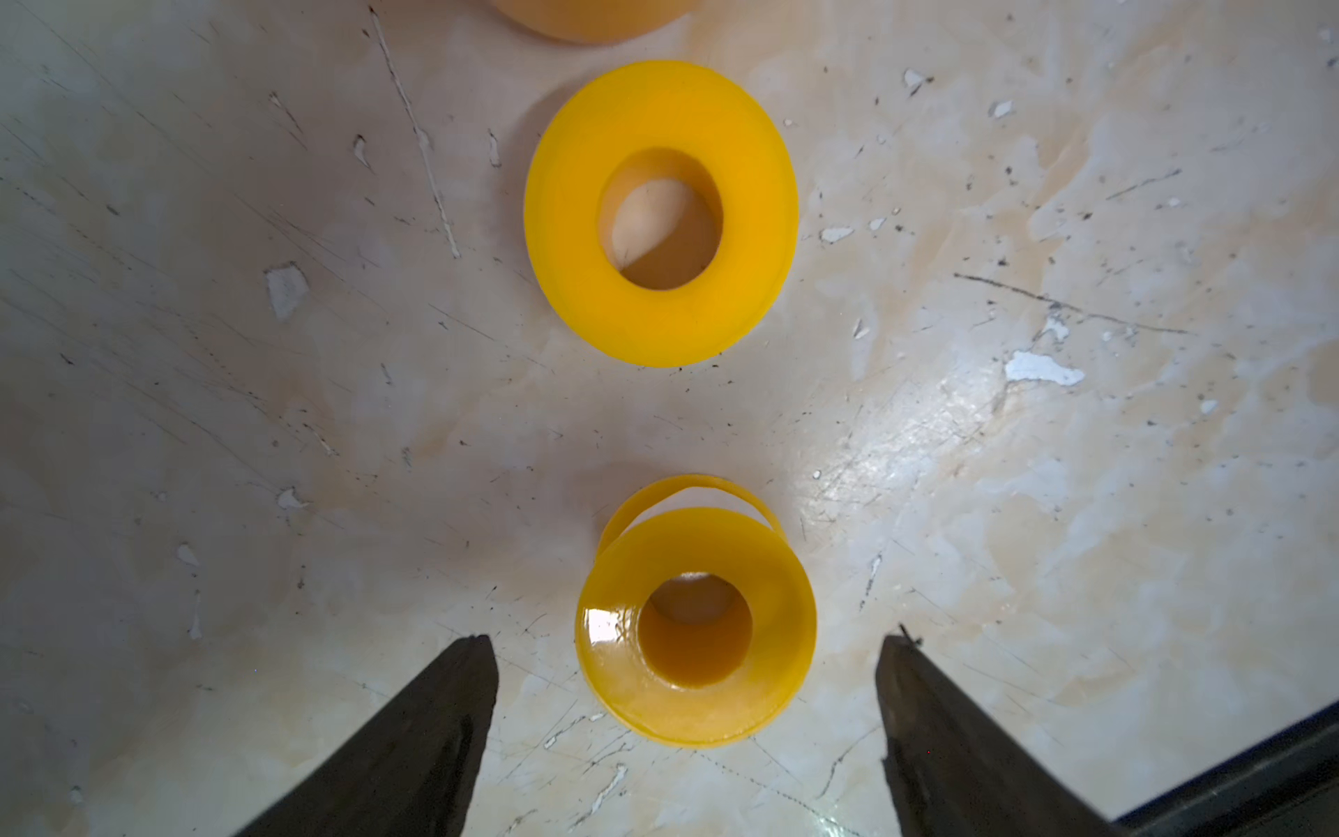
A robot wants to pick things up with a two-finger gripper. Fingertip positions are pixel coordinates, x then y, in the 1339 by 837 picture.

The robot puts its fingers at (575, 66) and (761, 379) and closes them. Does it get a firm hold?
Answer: Yes

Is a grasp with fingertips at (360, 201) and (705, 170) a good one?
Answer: No

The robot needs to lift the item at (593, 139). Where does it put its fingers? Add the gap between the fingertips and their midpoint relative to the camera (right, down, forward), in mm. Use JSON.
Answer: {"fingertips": [[504, 262], [826, 208]], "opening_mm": 80, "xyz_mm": [-2, -39, 114]}

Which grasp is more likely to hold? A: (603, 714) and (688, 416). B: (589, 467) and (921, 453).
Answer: A

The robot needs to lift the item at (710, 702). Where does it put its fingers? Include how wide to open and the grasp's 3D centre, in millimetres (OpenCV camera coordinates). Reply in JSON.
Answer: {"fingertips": [[551, 595], [836, 576]], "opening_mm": 78, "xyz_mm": [5, 46, 127]}

